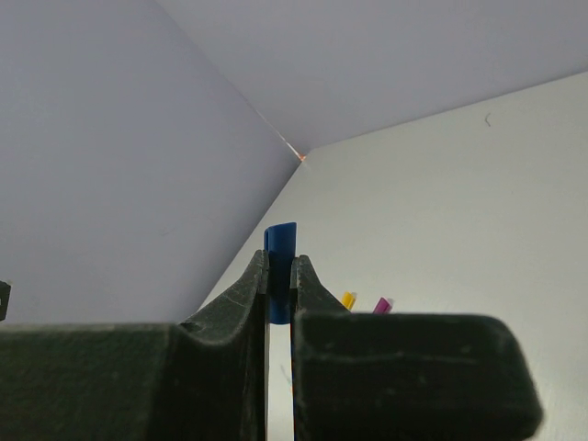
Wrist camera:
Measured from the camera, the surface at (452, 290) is 39.0 centimeters away.
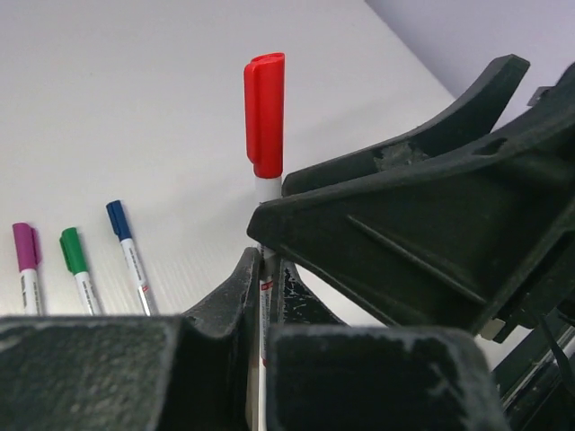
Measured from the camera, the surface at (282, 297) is 9.4 centimeters away.
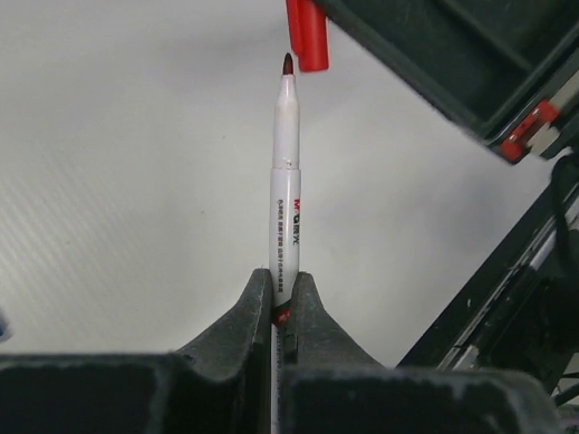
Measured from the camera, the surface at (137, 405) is 3.3 centimeters away.
